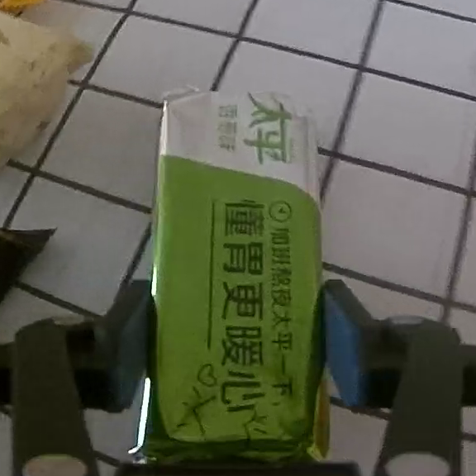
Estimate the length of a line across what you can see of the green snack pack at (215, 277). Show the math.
Actual size ≈ 3.4 cm
Opposite edges: (153, 275), (320, 282)
Size in pixels = √((320 − 153)² + (282 − 275)²) = 167 px
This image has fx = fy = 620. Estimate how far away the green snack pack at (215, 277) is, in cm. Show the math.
Distance from the camera = focal length × actual size ÷ size in pixels = 620 × 3.4 ÷ 167 = 12.6 cm
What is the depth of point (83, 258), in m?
0.186
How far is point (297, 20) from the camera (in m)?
0.230
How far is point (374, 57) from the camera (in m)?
0.220
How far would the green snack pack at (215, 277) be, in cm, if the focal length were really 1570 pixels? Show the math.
Distance from the camera = focal length × actual size ÷ size in pixels = 1570 × 3.4 ÷ 167 = 32.0 cm
